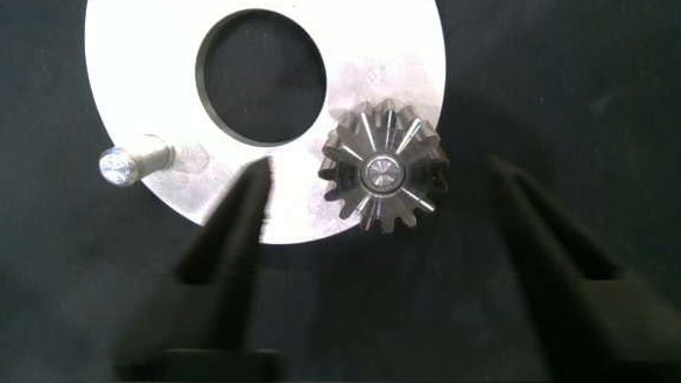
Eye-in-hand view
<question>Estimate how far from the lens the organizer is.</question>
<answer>I can't see the organizer here.</answer>
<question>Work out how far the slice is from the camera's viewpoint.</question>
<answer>No slice in view, so I can't say.</answer>
